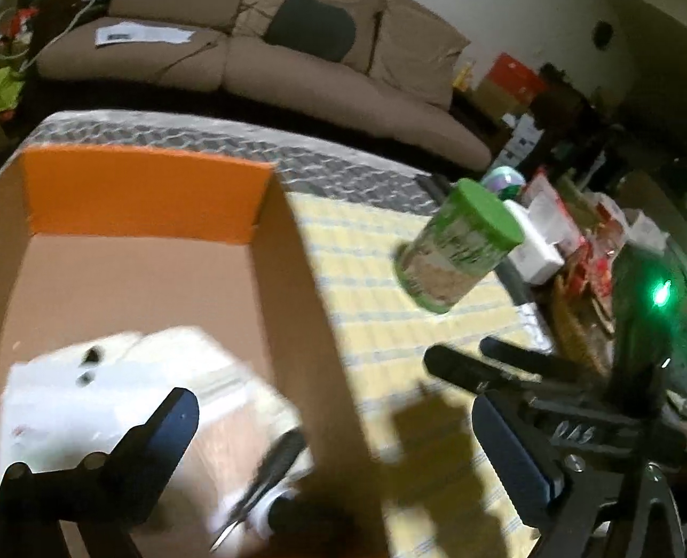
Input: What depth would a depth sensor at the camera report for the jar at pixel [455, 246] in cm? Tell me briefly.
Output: It's roughly 34 cm from the lens.
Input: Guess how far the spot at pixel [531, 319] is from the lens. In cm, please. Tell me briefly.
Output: 53 cm.
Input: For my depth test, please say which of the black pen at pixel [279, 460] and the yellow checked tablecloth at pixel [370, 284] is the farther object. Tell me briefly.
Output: My answer is the yellow checked tablecloth.
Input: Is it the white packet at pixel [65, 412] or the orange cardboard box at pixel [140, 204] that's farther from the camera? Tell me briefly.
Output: That's the orange cardboard box.
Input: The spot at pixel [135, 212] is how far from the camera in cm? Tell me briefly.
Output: Somewhere near 25 cm.
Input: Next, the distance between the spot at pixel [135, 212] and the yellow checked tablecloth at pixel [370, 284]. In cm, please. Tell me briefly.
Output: They're about 26 cm apart.
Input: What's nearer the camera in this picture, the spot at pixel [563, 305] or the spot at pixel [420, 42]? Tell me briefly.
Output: Looks like the spot at pixel [563, 305].
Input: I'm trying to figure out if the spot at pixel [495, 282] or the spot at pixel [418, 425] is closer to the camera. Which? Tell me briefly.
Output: Going with the spot at pixel [418, 425].
